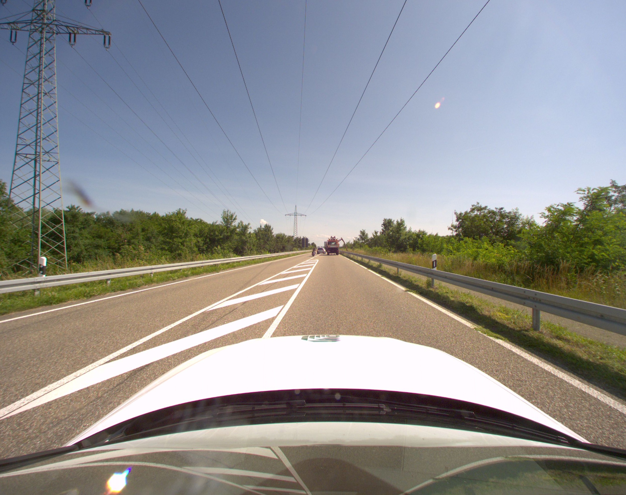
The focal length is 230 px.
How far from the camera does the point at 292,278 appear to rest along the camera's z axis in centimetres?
1167

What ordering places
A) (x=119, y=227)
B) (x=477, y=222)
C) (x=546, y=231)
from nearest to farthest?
(x=546, y=231) < (x=477, y=222) < (x=119, y=227)

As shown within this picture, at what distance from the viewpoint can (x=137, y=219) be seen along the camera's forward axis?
70.6 meters

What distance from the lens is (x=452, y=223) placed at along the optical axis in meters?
28.0

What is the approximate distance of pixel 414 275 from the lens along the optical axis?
11575 millimetres

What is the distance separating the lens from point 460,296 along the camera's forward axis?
668 cm

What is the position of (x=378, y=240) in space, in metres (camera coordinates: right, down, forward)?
(13.64, -1.18, 51.94)

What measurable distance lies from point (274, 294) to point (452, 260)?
10.7 meters

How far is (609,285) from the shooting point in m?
5.95

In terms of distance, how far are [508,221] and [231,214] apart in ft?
96.8

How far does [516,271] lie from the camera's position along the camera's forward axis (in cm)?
899

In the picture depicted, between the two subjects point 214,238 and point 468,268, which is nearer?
point 468,268

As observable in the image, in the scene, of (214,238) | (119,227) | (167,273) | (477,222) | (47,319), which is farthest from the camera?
(119,227)

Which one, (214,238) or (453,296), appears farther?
(214,238)

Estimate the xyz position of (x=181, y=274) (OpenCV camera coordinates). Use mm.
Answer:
(-6936, 1434, 11987)

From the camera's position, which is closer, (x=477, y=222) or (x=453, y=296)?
(x=453, y=296)

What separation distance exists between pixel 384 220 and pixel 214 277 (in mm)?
59334

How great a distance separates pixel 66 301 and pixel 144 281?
2.84 m

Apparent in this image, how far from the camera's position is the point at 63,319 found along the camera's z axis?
5.18m

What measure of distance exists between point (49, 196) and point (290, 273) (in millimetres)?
30844

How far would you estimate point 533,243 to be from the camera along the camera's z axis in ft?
34.3

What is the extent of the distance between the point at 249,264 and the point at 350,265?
29.5 feet

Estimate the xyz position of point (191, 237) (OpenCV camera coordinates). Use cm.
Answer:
(-1256, -83, 2334)
